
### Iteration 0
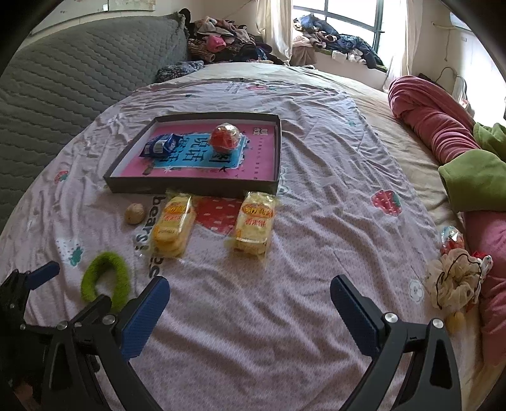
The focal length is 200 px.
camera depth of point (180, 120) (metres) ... 0.405
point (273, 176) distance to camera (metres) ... 0.295
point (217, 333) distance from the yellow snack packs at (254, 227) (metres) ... 0.116
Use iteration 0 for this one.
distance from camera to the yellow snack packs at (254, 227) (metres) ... 0.209

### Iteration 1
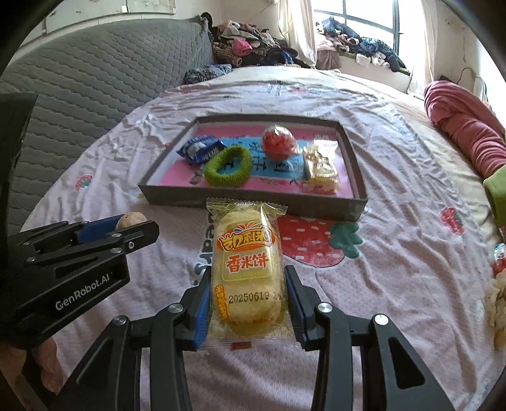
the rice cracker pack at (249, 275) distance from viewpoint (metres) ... 0.097
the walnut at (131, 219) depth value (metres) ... 0.138
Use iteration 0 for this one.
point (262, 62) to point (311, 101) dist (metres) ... 1.382

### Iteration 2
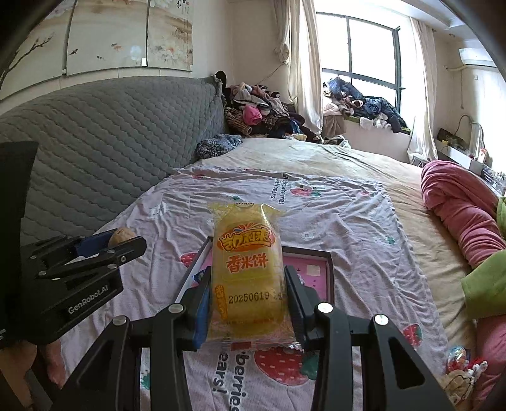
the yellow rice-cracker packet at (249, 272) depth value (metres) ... 0.099

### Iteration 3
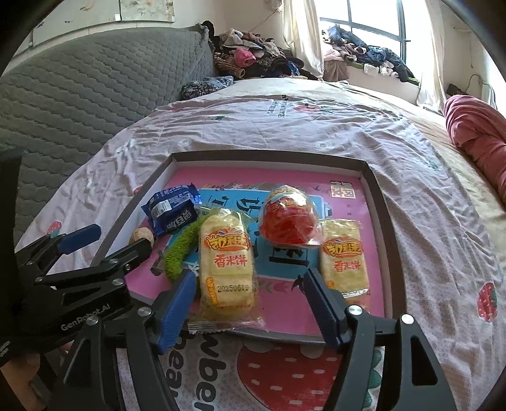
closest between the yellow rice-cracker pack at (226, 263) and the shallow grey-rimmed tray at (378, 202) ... yellow rice-cracker pack
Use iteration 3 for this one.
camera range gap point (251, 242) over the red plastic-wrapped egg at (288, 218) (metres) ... 0.046

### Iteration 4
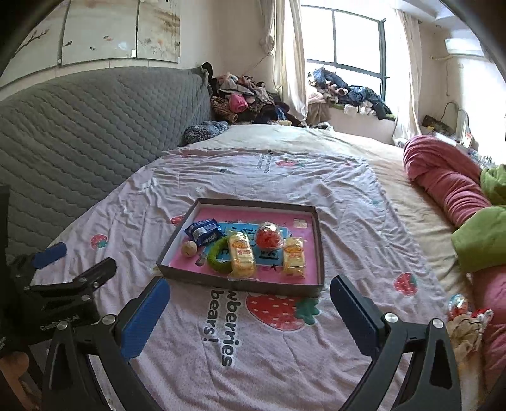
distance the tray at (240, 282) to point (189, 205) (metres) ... 0.305
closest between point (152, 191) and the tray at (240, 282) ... tray at (240, 282)
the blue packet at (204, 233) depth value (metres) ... 0.398
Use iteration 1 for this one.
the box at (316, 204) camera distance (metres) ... 0.207
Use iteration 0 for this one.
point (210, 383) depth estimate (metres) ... 0.125
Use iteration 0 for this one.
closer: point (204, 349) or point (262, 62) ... point (204, 349)
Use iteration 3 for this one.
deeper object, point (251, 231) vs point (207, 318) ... point (251, 231)
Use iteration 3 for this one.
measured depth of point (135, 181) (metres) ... 0.306
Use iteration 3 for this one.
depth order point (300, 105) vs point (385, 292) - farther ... point (300, 105)
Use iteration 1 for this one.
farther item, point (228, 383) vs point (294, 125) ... point (294, 125)
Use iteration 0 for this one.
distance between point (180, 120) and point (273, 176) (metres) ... 0.291
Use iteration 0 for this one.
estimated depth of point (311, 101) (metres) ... 0.508
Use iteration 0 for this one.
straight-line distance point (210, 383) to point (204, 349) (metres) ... 0.035
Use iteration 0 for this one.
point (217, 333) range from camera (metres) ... 0.156
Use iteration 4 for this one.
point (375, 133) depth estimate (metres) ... 2.195
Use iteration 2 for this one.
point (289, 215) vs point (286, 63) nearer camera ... point (289, 215)
